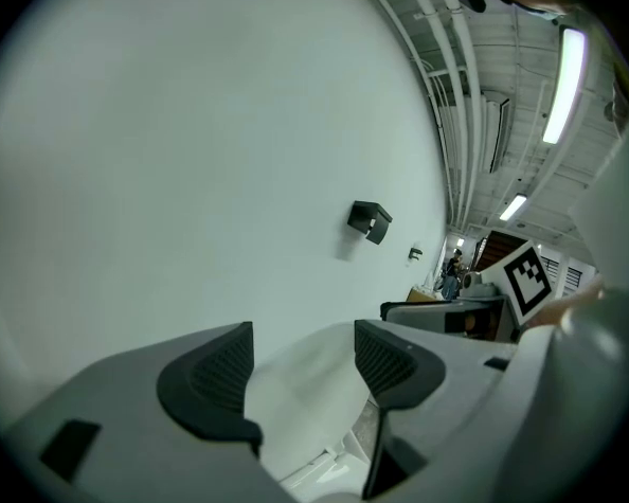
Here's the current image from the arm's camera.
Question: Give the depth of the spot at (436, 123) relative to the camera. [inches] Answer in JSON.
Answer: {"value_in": 47.4}

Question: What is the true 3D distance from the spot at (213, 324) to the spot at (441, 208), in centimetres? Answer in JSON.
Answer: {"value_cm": 322.9}

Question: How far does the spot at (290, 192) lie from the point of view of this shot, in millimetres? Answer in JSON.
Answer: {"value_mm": 411}

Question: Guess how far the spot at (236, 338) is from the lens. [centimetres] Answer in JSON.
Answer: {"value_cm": 6.9}

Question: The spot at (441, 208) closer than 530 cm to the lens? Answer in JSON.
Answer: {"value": true}

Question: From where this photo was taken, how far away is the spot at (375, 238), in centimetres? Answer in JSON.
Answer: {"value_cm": 61.4}

